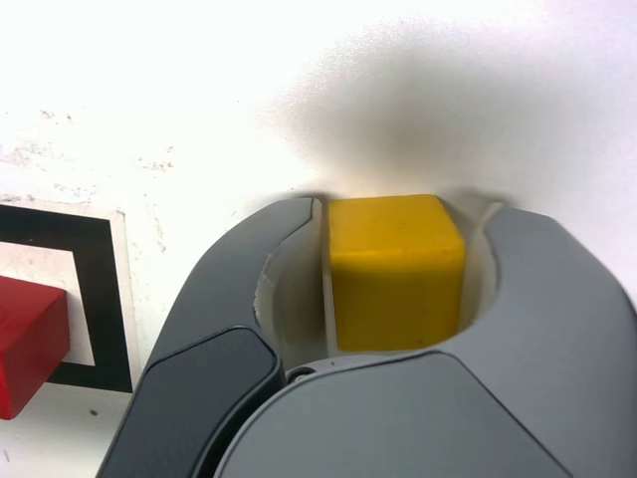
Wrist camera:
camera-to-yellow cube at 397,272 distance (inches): 4.4
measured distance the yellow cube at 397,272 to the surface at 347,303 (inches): 0.7
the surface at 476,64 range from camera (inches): 4.9
